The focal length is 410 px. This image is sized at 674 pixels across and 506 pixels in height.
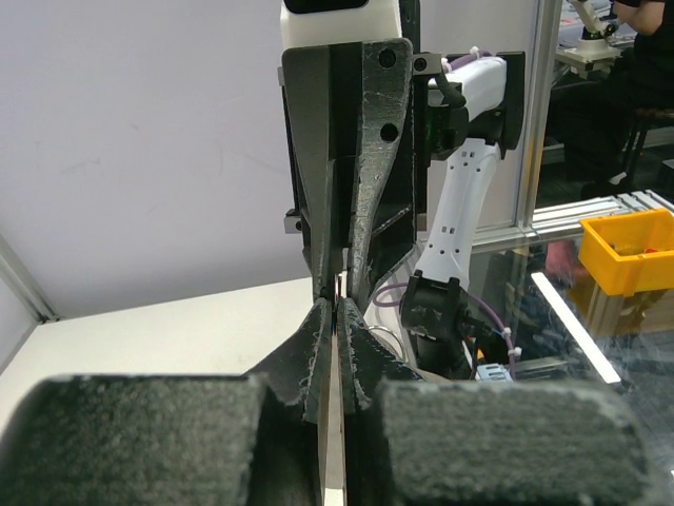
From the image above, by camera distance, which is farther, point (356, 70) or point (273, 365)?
point (356, 70)

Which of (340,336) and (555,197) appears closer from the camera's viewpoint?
(340,336)

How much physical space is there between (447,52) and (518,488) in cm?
71.3

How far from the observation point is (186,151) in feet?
2.262

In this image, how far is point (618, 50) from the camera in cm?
161.1

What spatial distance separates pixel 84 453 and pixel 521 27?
0.758 meters

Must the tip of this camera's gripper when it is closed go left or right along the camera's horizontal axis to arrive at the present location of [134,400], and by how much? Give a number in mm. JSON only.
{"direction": "left", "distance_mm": 17}

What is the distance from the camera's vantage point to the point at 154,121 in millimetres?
659

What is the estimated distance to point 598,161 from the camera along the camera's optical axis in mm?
1812

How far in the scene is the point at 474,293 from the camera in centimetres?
70.1

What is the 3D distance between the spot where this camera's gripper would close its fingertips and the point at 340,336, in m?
0.042

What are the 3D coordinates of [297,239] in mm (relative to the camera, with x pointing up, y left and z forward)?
(34, 77, 800)

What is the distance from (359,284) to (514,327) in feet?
1.795

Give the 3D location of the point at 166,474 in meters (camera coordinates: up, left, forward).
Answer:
(-0.016, 0.013, 0.030)

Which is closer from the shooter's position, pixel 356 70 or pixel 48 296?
pixel 356 70

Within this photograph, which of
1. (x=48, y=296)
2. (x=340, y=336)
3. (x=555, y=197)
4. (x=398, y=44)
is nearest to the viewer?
(x=340, y=336)

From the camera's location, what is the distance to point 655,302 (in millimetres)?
621

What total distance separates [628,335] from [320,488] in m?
0.655

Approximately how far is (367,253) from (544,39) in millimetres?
647

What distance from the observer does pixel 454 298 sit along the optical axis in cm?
49.9

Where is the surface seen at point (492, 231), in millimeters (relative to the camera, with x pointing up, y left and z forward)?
(52, -312, 831)

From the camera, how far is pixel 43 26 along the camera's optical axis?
0.576 metres

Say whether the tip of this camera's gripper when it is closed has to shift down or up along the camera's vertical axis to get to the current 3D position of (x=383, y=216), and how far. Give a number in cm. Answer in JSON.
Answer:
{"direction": "up", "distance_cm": 3.8}

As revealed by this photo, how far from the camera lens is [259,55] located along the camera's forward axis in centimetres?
61.2

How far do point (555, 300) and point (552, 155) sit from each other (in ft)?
6.193

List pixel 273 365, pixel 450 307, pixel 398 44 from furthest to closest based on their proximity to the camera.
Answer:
pixel 450 307 > pixel 398 44 > pixel 273 365

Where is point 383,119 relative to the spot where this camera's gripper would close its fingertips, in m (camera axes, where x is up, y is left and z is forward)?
(0.076, -0.020, 0.025)
